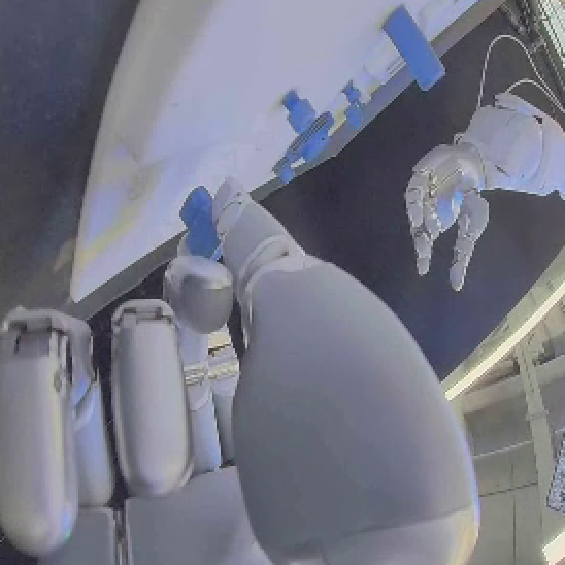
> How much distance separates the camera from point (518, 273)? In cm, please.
around 118.2 centimetres
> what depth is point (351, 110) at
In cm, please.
around 34.1 centimetres
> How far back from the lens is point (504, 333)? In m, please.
around 2.681 metres
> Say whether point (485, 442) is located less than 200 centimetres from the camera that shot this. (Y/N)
N
